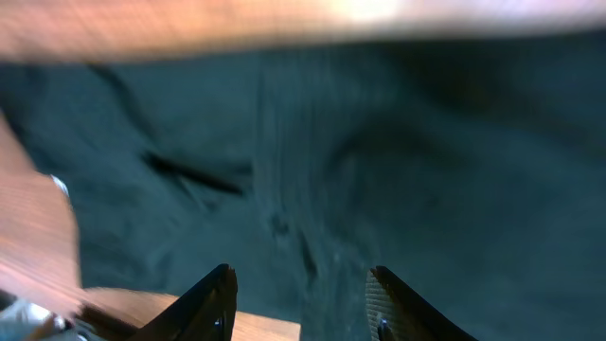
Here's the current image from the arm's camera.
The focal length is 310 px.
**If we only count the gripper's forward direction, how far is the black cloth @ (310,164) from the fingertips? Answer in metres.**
0.106 m

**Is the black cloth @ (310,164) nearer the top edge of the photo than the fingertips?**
yes

